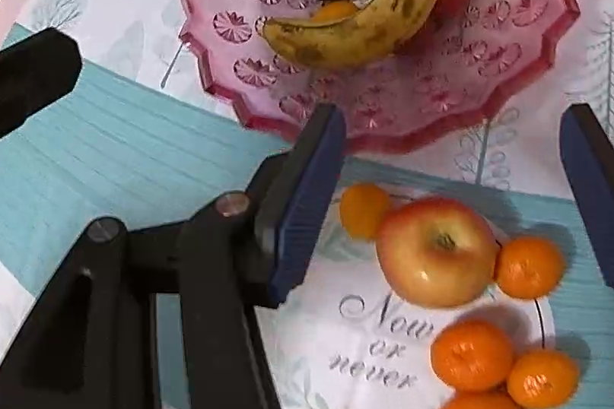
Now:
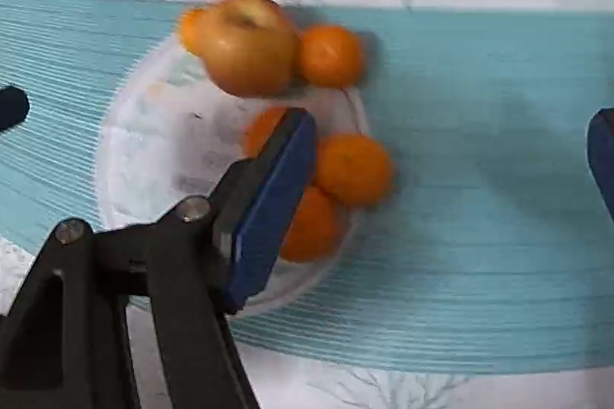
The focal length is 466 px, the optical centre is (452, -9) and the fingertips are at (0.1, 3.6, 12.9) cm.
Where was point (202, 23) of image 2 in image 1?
[391, 242]
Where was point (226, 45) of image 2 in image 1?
[425, 276]
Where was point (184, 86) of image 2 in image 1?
[342, 262]
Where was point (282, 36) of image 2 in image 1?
[483, 259]
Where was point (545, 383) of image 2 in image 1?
out of view
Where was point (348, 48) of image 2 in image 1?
[553, 270]
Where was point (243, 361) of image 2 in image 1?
out of view
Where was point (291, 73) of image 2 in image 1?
[484, 288]
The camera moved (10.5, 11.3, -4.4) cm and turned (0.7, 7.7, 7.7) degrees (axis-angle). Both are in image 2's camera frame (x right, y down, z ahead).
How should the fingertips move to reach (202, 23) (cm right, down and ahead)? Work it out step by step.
In image 1: (391, 242)
Lens distortion: too large to triangulate
Depth ~ 24.5 cm
Right of the camera ~ -14.7 cm
Down from the camera ~ 1.9 cm
From the fingertips = (right, down, depth) - fingertips = (-14.7, 1.9, 24.5) - (0.1, 3.6, 12.9) = (-14.8, -1.7, 11.6) cm
Between the fingers? no
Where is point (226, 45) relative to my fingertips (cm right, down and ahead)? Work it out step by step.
In image 1: (425, 276)
Lens distortion: too large to triangulate
Depth ~ 23.5 cm
Right of the camera ~ -12.5 cm
Down from the camera ~ 3.0 cm
From the fingertips = (right, down, depth) - fingertips = (-12.5, 3.0, 23.5) - (0.1, 3.6, 12.9) = (-12.6, -0.6, 10.6) cm
Between the fingers? no
